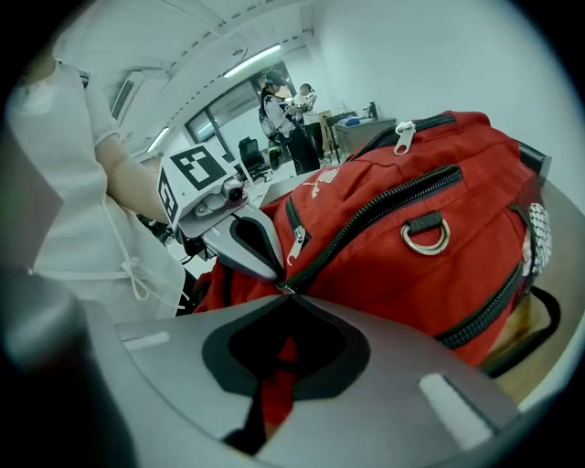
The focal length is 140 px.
From the camera, how far is the spot at 212,175? Answer in centimeters.
13.8 centimeters.
Is it the spot at 244,218 or the spot at 249,124 that's farther from the camera?
The spot at 249,124.
The spot at 267,271 — depth? Answer in centimeters.
15.4 centimeters.
Camera-to-spot at 236,219 range? Answer in centimeters.
17.0 centimeters.
distance from camera to the spot at 229,145? Answer in centimeters.
358.8 centimeters.
